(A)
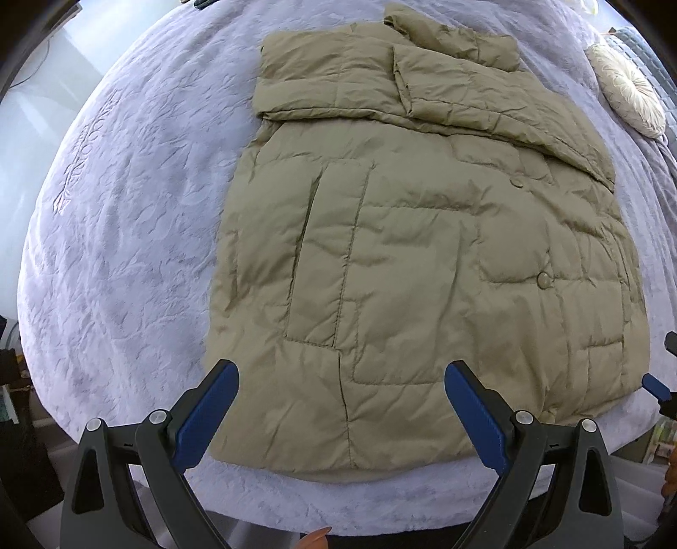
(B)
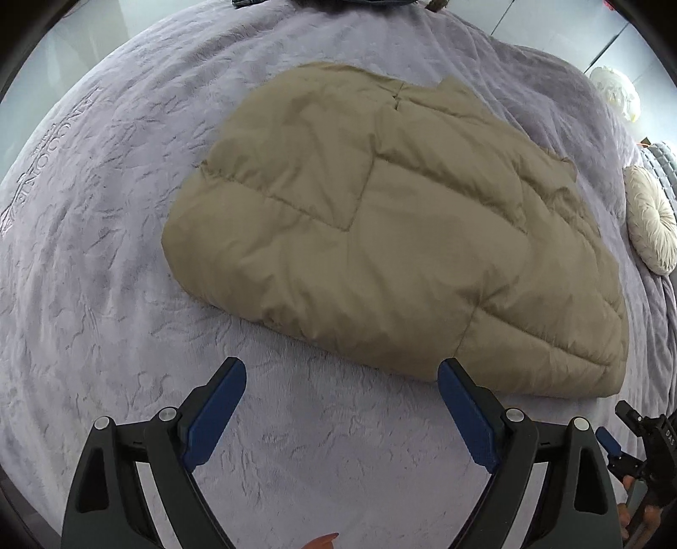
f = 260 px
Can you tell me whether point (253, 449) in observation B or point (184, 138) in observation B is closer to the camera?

point (253, 449) in observation B

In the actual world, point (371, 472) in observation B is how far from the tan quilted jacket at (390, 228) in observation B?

16.7 centimeters

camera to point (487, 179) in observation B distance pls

15.4 centimeters

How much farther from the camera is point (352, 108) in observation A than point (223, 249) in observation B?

6.9 centimeters

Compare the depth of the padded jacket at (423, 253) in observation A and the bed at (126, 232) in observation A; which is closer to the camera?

the padded jacket

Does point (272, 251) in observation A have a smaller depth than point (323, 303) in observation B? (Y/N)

N

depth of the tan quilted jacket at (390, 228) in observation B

14.6 centimeters

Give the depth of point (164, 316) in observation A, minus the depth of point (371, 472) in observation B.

5.8 centimeters

